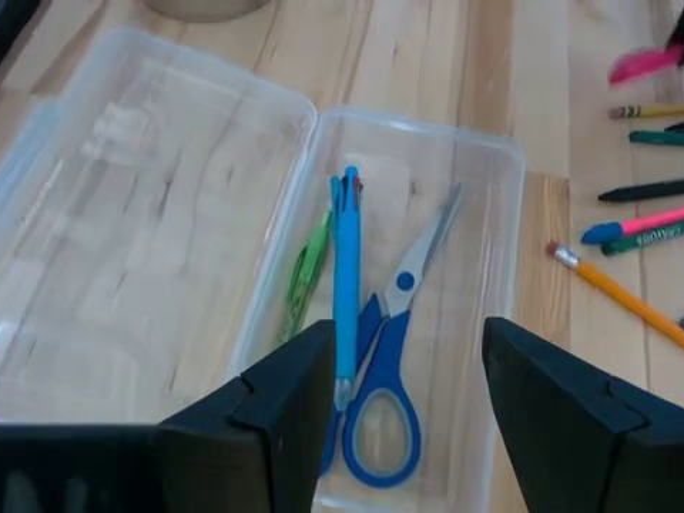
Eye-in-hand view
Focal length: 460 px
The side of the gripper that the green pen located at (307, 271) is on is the left.
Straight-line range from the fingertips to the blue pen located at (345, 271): 15cm.
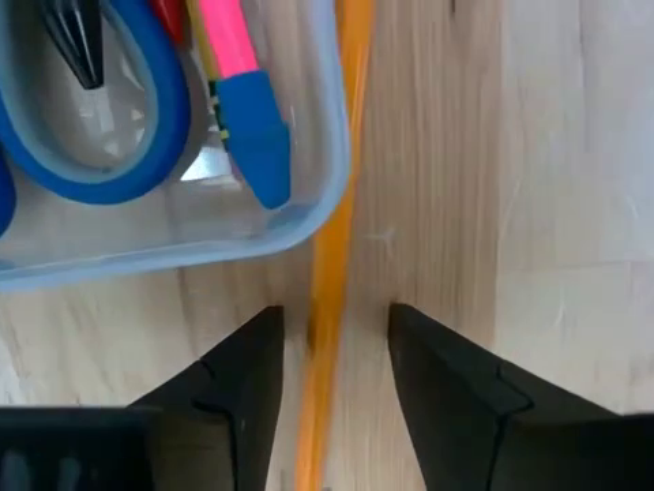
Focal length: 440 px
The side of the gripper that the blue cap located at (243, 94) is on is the left.
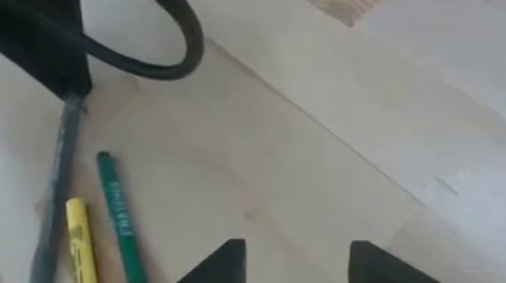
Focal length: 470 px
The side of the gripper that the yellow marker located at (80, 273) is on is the left.
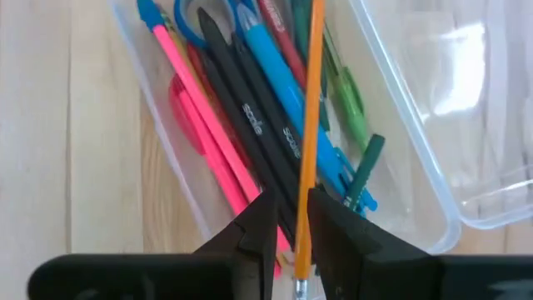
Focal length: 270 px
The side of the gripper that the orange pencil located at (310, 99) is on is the right.
